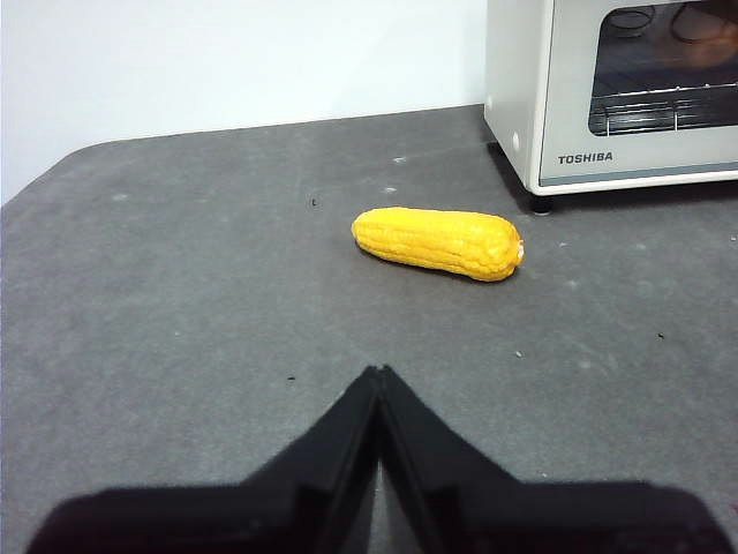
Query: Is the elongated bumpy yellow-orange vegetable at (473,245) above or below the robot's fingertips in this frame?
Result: above
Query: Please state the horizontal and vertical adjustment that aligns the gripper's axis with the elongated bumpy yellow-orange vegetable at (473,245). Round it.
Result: right 6 centimetres, down 3 centimetres
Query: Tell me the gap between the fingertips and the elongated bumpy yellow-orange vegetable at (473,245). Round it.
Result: 24 centimetres
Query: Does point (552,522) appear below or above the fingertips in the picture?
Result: below
